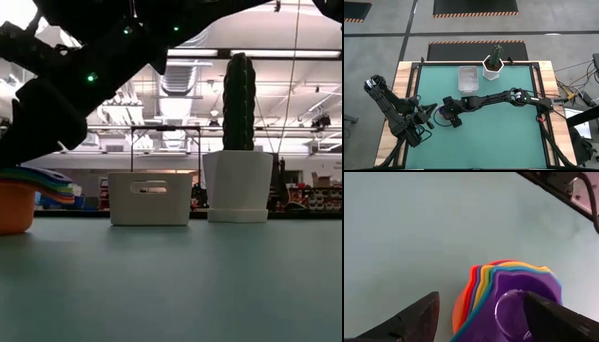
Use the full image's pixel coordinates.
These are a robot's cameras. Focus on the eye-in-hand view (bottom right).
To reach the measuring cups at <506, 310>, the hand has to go right.
